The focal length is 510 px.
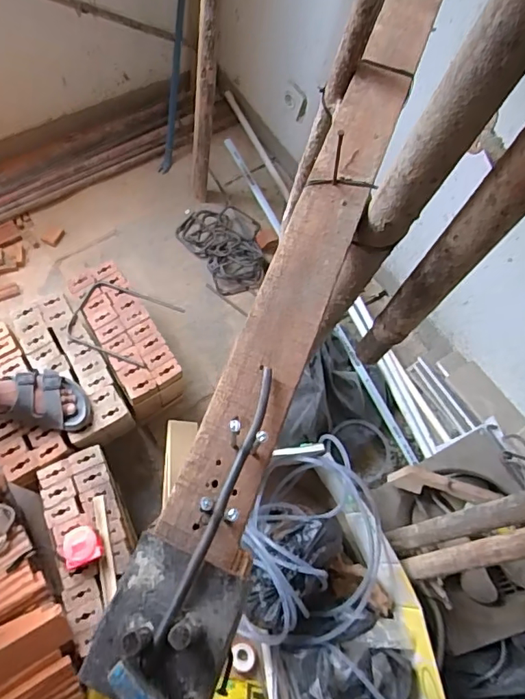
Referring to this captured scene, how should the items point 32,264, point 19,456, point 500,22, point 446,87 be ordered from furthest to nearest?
point 32,264 > point 19,456 > point 446,87 > point 500,22

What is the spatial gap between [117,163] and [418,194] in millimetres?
1401

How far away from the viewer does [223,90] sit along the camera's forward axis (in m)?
1.565

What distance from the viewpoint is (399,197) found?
1.358ft

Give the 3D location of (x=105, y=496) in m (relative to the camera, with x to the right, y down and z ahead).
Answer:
(-0.318, 0.288, 1.028)

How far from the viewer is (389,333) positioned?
1.946 ft

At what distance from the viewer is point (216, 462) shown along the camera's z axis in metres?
0.382

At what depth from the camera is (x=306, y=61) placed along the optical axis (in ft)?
4.357

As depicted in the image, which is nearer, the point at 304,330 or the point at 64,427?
the point at 304,330

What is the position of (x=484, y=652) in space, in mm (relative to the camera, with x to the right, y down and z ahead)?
(443, 603, 1129)

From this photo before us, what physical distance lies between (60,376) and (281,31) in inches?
43.49

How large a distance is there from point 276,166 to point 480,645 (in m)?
1.385

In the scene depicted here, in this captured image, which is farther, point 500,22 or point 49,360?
point 49,360

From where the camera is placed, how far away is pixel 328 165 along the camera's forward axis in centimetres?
47.1

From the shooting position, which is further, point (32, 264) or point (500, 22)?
point (32, 264)

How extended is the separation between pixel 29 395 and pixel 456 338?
3.395ft

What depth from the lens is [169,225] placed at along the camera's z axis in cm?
152.3

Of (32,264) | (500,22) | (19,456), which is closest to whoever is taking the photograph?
(500,22)

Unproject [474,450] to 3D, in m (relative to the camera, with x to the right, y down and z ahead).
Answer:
(0.448, 0.207, 1.147)

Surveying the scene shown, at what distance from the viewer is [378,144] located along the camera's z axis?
482mm

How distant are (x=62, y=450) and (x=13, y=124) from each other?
99.9 cm

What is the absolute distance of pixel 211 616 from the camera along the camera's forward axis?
337 millimetres

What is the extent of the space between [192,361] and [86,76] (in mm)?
888
